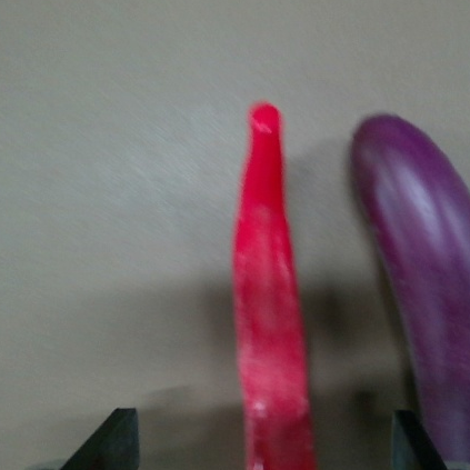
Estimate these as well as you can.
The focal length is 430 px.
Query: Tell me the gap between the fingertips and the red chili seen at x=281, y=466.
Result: It's 1.8 cm.
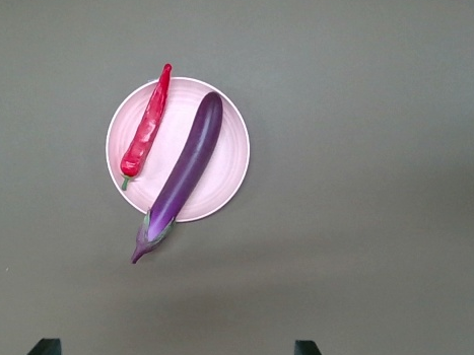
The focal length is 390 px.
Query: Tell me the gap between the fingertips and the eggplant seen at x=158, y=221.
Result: It's 36.3 cm.
